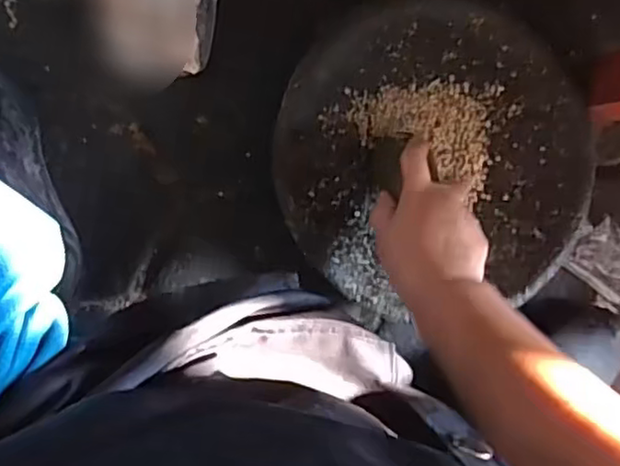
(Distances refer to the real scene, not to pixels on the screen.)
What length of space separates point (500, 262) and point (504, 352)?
0.804ft

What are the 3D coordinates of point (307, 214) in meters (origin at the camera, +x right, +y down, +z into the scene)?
(-0.003, -0.018, 0.578)

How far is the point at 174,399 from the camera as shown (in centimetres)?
26.1

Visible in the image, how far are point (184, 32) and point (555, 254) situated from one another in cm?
40.5

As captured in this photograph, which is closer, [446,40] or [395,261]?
[395,261]

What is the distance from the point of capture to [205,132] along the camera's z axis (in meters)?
0.611

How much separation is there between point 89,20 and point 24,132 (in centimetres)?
12.6

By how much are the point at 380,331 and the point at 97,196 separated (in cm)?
30.8

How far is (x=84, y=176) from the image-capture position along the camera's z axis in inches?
23.60

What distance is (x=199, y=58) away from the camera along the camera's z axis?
1.938 ft

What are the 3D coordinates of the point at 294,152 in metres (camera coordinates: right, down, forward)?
(-0.014, -0.073, 0.572)

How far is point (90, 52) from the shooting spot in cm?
57.9

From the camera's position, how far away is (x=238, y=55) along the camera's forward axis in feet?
1.997

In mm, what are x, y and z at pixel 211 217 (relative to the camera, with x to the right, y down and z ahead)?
(-97, -16, 620)

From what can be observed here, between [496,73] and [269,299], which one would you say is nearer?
[269,299]

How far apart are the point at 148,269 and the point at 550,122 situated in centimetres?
40.7

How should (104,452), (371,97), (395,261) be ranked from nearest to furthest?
(104,452)
(395,261)
(371,97)

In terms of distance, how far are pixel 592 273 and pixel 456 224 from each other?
261mm

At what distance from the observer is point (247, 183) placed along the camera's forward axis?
624 mm

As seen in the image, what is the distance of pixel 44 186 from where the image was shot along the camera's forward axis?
531 mm

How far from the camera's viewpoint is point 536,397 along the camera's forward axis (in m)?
0.361

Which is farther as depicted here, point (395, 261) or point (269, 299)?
point (395, 261)

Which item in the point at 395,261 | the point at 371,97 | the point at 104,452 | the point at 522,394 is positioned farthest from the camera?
the point at 371,97
